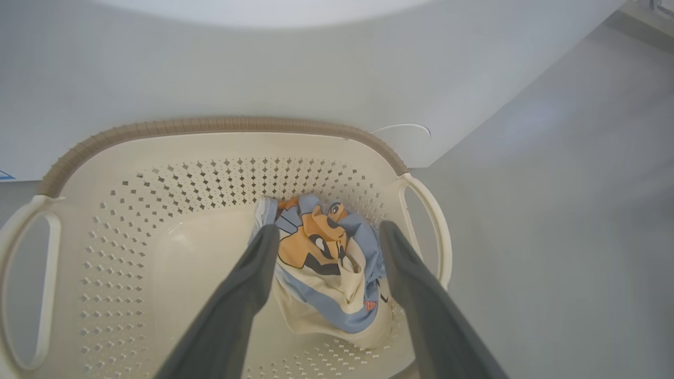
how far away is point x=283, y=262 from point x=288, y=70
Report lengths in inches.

7.3 in.

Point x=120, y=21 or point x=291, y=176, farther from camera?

Point x=291, y=176.

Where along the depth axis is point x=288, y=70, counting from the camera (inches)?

7.6 in.

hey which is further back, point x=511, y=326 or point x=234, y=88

Point x=511, y=326.

